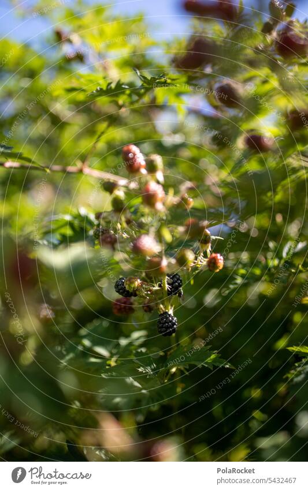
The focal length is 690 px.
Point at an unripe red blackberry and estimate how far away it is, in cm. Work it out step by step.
Position in the image: (196, 55)
Edge pixels: (177, 67), (212, 43)
Span in pixels = sqrt((212 - 177)^2 + (67 - 43)^2) = 42 px
Real span: about 2.1 cm
Depth = focal length * real span / span in pixels = 690 * 2.1 / 42 = 34.5 cm
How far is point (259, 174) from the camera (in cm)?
32.4
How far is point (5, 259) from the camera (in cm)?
34.2
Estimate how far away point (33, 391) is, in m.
0.303
